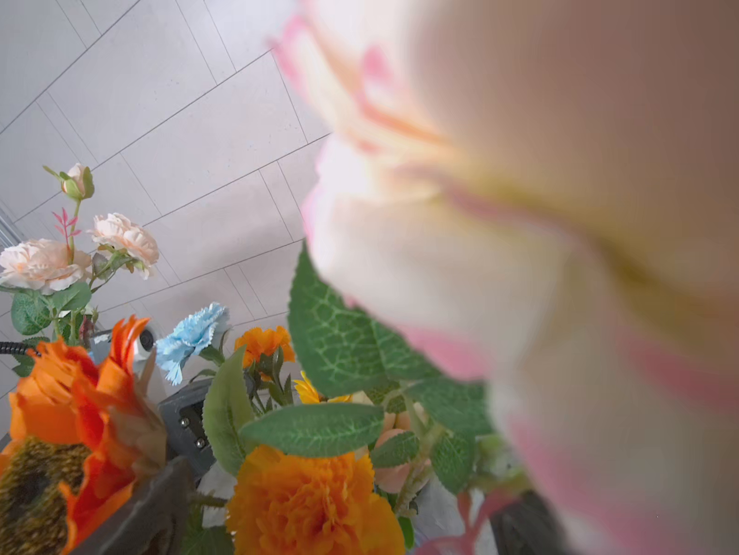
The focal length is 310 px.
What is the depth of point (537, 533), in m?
0.07
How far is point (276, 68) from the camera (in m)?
0.44
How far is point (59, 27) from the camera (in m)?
0.47
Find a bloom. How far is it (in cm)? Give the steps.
Position in the image: (37, 264)
Endpoints: (36, 289), (47, 239)
Apparent size = √((47 - 36)² + (289 - 239)²) = 51 px
Actual size ≈ 4.9 cm
Distance from the camera = focal length · actual size / apparent size = 310 · 4.9 / 51 = 29.8 cm
